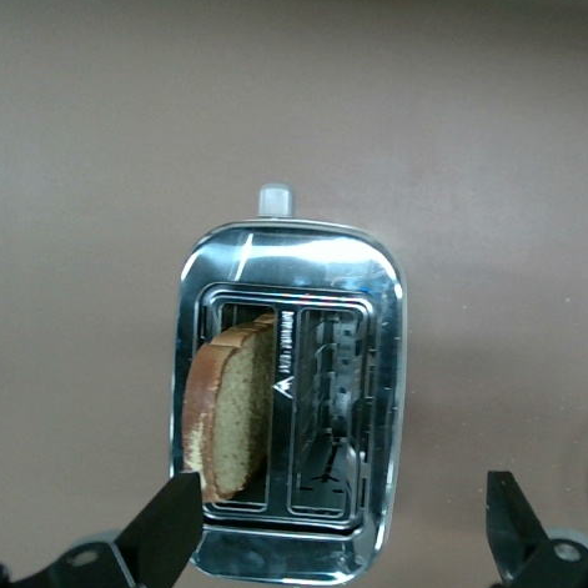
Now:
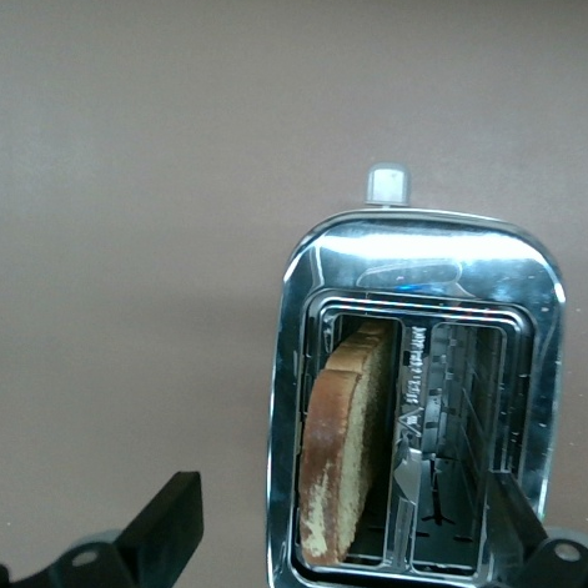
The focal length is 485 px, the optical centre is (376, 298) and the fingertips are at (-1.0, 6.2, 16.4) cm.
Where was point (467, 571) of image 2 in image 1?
[336, 512]
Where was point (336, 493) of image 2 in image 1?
[210, 437]
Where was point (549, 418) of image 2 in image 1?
[393, 383]
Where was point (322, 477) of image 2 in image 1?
[198, 424]
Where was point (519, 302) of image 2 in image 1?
[364, 290]
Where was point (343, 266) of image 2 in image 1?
[228, 265]
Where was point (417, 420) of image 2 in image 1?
[290, 386]
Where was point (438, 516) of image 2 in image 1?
[326, 476]
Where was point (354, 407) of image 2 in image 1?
[231, 373]
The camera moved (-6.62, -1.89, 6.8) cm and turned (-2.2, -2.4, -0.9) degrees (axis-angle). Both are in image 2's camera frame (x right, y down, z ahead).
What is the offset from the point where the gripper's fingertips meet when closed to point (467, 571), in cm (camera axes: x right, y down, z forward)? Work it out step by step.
Match in image 1: (336, 512)
Lens distortion: small
Without the rotation = (336, 512) rotated by (2.2, 2.4, 0.9) degrees = (354, 489)
Disparity in x = 354 − 467 = -113 px
Pixels from centre = 354 − 376 = -22 px
Depth = (focal length × move right − pixels from centre × move ahead) ÷ disparity = (485 × (-6.62) − (-22) × 6.8) ÷ (-113) = (-3210.7 − (-149.6)) ÷ (-113) = -3061.1 ÷ (-113) = 27.1 cm
Right of the camera = (x − centre x) × depth ÷ focal length = (467 − 376) × 27.1 ÷ 485 = 5.1 cm
Down from the camera = (y − centre y) × depth ÷ focal length = (571 − 298) × 27.1 ÷ 485 = 15.3 cm
From the fingertips = (right, down, depth) − fingertips = (5.1, 15.3, 27.1) − (-1.0, 6.2, 16.4) = (6.1, 9.1, 10.7) cm
Between the fingers? no
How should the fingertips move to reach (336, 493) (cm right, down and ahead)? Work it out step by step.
Match in image 1: (210, 437)
Lens distortion: small
Without the rotation = (210, 437) rotated by (2.2, 2.4, 0.9) degrees = (232, 413)
Disparity in x = 232 − 336 = -104 px
Pixels from centre = 232 − 376 = -144 px
Depth = (focal length × move right − pixels from centre × move ahead) ÷ disparity = (485 × (-6.62) − (-144) × 6.8) ÷ (-104) = (-3210.7 − (-979.2)) ÷ (-104) = -2231.5 ÷ (-104) = 21.5 cm
Right of the camera = (x − centre x) × depth ÷ focal length = (336 − 376) × 21.5 ÷ 485 = -1.8 cm
Down from the camera = (y − centre y) × depth ÷ focal length = (493 − 298) × 21.5 ÷ 485 = 8.6 cm
From the fingertips = (right, down, depth) − fingertips = (-1.8, 8.6, 21.5) − (-1.0, 6.2, 16.4) = (-0.8, 2.4, 5.1) cm
Between the fingers? no
